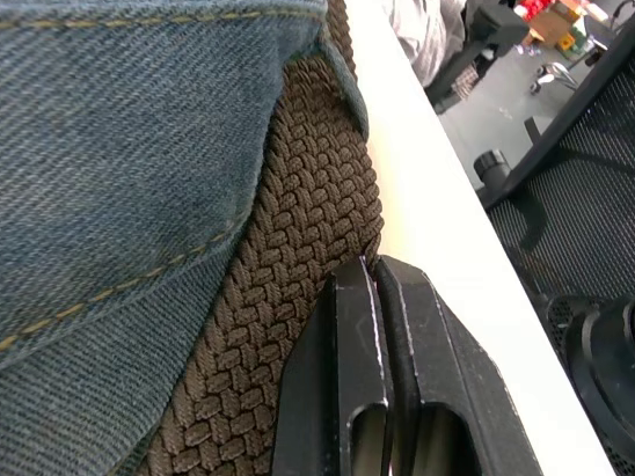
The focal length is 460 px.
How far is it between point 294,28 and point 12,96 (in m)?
0.05

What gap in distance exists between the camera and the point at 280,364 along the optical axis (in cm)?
8.4

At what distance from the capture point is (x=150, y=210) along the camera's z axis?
0.07m

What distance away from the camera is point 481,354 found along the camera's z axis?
67 mm

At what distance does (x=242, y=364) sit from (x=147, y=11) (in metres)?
0.06

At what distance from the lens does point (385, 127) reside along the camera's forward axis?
0.20 meters

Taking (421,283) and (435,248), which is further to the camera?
(435,248)

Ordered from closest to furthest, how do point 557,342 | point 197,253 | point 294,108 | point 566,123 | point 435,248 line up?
point 197,253 < point 294,108 < point 435,248 < point 557,342 < point 566,123

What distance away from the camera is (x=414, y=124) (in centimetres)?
21.0

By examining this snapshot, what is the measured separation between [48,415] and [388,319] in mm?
54

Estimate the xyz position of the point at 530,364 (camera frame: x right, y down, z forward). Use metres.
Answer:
(0.074, 0.044, 0.154)

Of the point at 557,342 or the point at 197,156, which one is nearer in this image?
the point at 197,156

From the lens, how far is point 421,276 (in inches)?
3.14

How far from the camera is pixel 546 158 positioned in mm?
517

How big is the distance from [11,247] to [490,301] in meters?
0.15

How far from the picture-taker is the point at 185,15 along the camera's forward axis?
6.9 centimetres

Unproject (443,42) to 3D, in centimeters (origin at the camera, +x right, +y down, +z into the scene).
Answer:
(23.6, -36.8, 84.7)
